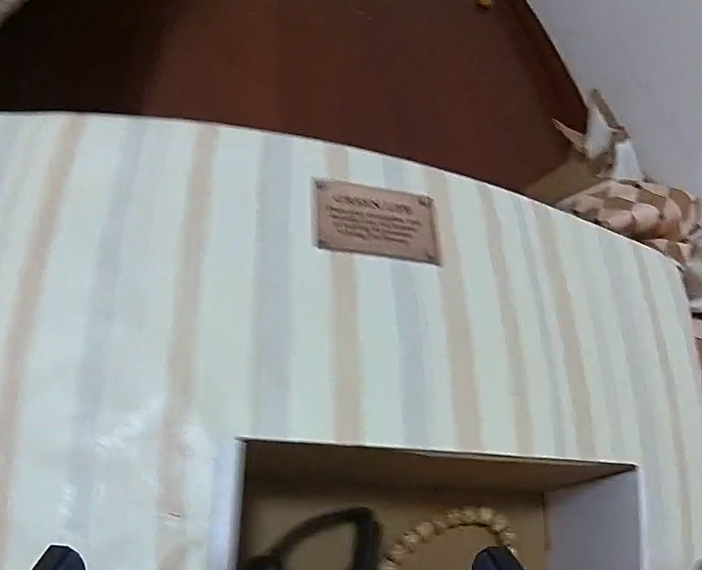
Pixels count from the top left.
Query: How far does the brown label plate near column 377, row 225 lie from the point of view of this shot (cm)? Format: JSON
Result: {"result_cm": 30.5}
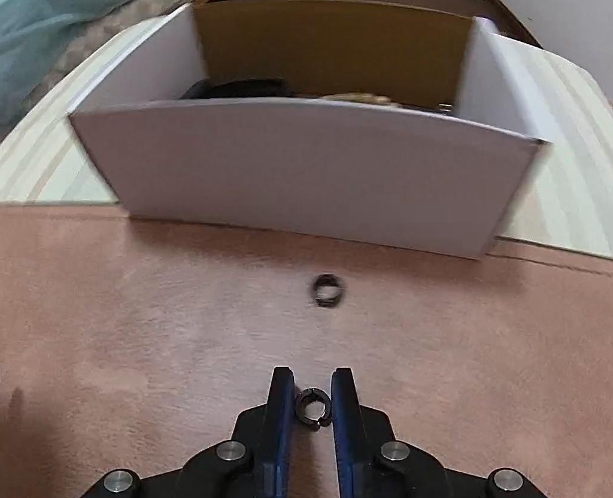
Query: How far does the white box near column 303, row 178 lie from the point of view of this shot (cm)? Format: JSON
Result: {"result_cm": 13.6}
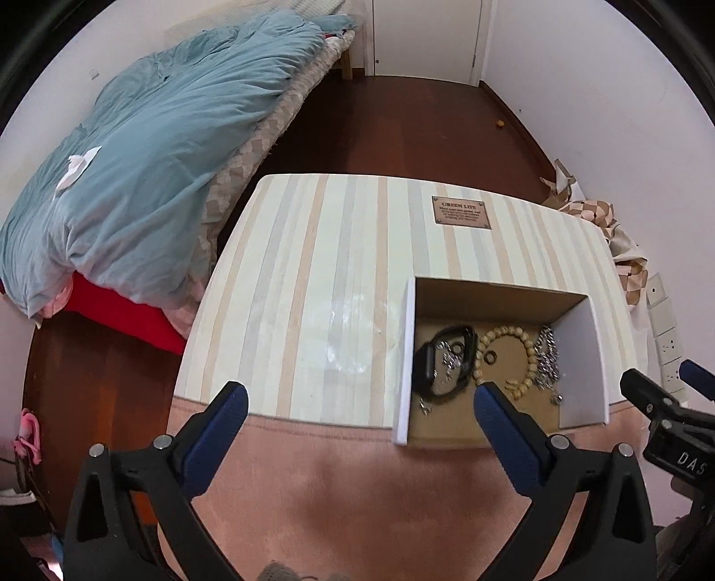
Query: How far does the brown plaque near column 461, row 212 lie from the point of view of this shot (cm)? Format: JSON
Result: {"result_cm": 32.0}
